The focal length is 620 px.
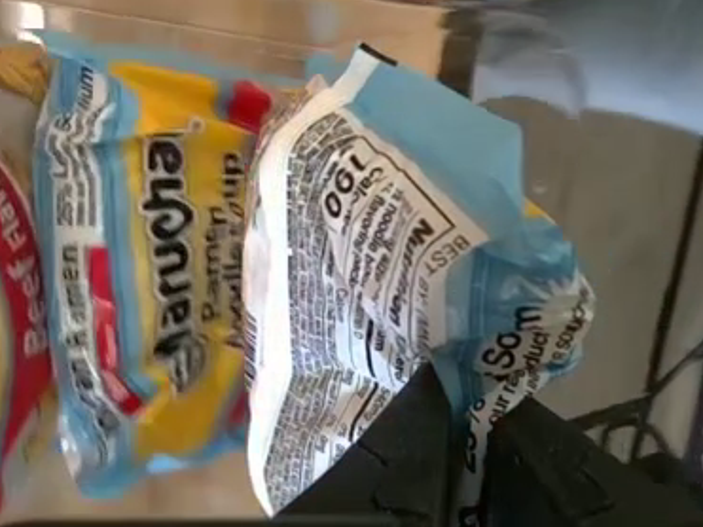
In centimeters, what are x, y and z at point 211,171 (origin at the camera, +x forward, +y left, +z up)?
(18.2, 4.0, 2.6)

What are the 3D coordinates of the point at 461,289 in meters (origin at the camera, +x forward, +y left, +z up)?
(0.089, -0.016, -0.004)

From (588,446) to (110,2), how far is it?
0.668ft

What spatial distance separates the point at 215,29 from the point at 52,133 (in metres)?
0.086

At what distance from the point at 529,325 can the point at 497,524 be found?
0.028m

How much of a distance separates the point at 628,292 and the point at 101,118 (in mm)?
1848

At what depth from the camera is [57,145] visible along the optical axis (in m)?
0.162

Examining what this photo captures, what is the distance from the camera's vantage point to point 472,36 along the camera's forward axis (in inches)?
11.14

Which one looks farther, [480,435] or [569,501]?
[480,435]

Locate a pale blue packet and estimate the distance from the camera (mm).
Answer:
(396, 262), 95 mm

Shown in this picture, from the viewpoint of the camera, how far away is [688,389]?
83.59 inches

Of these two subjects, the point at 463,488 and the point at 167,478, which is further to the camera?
the point at 167,478

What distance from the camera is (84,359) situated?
176 mm

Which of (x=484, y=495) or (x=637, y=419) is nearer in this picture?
(x=484, y=495)

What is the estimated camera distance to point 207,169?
0.593ft

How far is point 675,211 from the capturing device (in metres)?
1.777

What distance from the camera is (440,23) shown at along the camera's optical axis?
0.272 meters

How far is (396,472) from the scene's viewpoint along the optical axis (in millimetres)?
66
